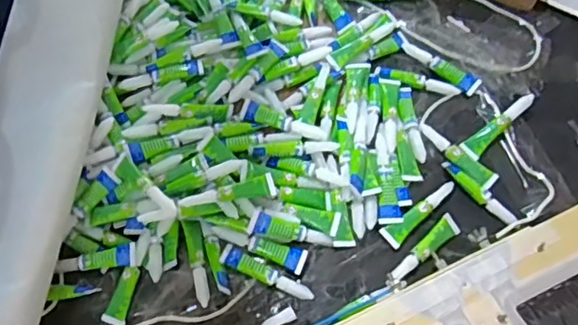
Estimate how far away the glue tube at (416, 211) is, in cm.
51.5
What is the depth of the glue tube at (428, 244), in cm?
49.7
